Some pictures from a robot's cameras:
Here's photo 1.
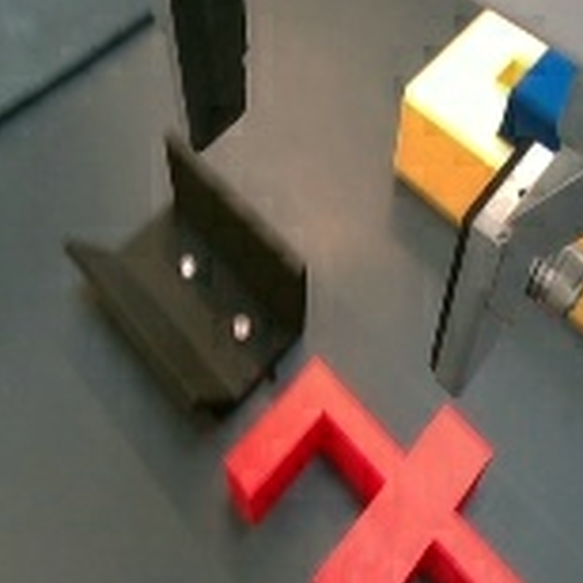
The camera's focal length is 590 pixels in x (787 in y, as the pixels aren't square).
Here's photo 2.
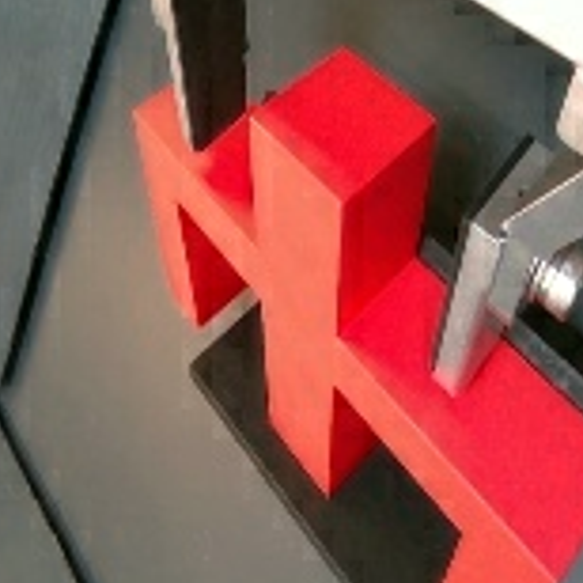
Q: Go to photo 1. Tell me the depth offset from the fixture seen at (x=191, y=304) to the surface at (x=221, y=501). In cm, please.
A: That's about -5.4 centimeters.
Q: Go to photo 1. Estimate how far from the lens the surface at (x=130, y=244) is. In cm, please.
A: I'd estimate 39.2 centimeters.
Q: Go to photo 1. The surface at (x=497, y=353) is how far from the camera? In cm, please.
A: That's 35.8 centimeters.
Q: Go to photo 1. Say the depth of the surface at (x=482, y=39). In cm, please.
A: 41.4 centimeters, roughly.
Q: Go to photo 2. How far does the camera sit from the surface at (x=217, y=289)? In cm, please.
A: Around 22.8 centimeters.
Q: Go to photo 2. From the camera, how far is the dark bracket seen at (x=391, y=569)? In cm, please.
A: The camera is 18.3 centimeters from the dark bracket seen at (x=391, y=569).
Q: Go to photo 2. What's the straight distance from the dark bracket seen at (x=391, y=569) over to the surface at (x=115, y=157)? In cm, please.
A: They're about 21.1 centimeters apart.
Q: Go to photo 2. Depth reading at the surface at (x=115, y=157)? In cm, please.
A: The depth is 30.8 centimeters.
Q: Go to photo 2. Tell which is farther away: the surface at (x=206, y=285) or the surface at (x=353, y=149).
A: the surface at (x=206, y=285)
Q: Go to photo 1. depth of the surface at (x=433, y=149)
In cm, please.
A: Around 39.2 centimeters.
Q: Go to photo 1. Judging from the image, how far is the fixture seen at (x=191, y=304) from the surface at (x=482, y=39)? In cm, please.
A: Around 24.1 centimeters, point to point.
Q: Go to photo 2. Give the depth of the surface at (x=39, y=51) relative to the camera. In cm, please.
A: The surface at (x=39, y=51) sits about 30.4 centimeters away.
